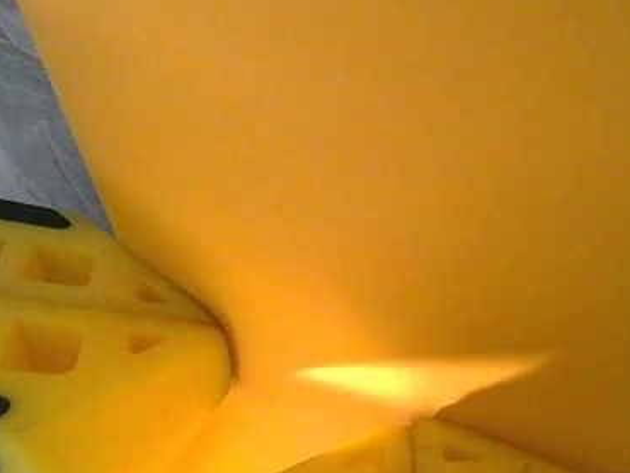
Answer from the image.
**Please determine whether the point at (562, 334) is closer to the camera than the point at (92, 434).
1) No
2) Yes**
2

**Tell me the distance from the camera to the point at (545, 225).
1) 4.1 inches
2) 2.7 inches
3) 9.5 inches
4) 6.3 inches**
2

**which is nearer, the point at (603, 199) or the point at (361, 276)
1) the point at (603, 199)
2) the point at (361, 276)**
1

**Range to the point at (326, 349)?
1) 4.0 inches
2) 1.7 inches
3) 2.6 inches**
1

